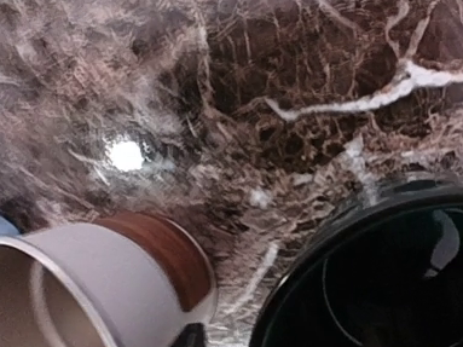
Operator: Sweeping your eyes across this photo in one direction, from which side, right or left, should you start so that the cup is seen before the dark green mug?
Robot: Left
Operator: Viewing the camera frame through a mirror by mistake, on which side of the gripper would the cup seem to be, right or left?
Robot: Right
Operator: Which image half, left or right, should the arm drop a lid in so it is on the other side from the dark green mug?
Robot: Left
